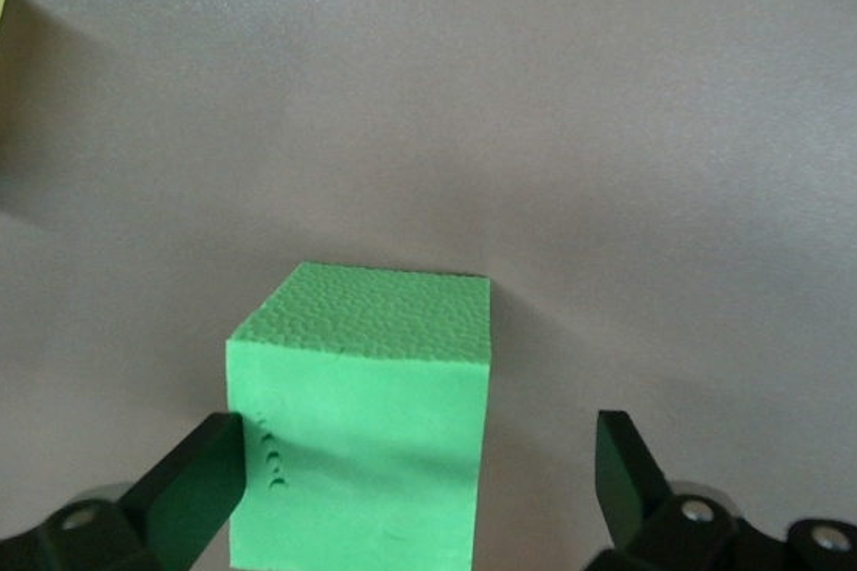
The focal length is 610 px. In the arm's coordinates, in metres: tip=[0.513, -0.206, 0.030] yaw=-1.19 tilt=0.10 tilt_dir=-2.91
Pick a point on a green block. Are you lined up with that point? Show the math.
Green block: at (361, 434)
Spot straight below the gripper: (419, 444)
Error right in the image ~ -0.012 m
Error up in the image ~ 0.017 m
Image right, in the arm's axes = (cos(yaw), sin(yaw)) = (cos(-1.19), sin(-1.19)) = (0.372, -0.928)
Image up, in the arm's axes = (-sin(yaw), cos(yaw)) = (0.928, 0.372)
Move = error right * image right + error up * image up = -0.012 * (0.372, -0.928) + 0.017 * (0.928, 0.372) = (0.011, 0.017) m
Target = tip + move = (0.513, -0.206) + (0.011, 0.017) = (0.524, -0.189) m
Distance to move = sqrt(0.011**2 + 0.017**2) = 0.02025 m
Lined up (within 0.02 m)? 0.02025 >= 0.02, so no
